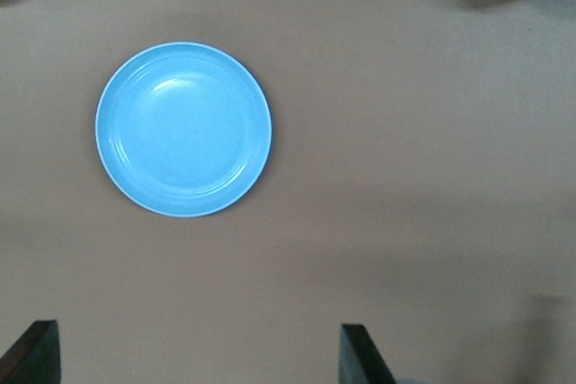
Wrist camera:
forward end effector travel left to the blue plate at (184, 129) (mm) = 400
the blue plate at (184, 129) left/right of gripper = left
